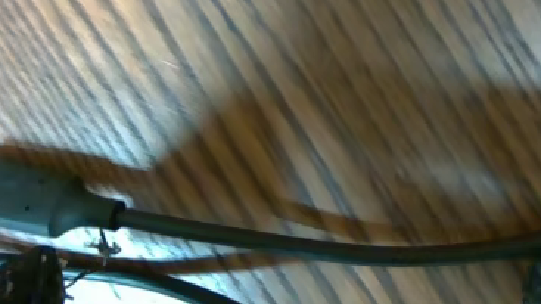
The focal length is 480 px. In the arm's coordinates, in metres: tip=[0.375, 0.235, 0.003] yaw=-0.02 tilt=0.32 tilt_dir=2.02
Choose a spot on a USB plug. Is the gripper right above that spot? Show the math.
USB plug: pixel (8, 195)
Where the gripper would land: (301, 255)
Error right in the image ≈ -0.068 m
Error up in the image ≈ 0.011 m
Image right, in the arm's axes = (cos(yaw), sin(yaw)) = (cos(-0.02), sin(-0.02)) = (1.000, -0.020)
Image up, in the arm's axes = (-sin(yaw), cos(yaw)) = (0.020, 1.000)
Move = error right * image right + error up * image up = -0.068 * (1.000, -0.020) + 0.011 * (0.020, 1.000) = (-0.068, 0.012) m
Target = tip + move = (0.375, 0.235) + (-0.068, 0.012) = (0.307, 0.247) m
Distance to move = sqrt((-0.068)^2 + 0.012^2) = 0.069 m
Lined up (within 0.02 m)? 0.069 >= 0.02, so no
